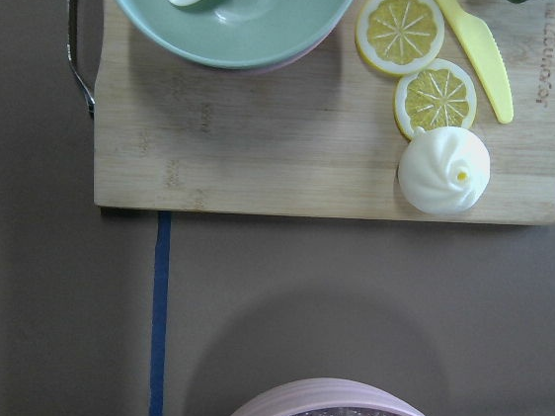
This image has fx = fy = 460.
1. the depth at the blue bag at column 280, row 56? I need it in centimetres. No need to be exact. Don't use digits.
not visible
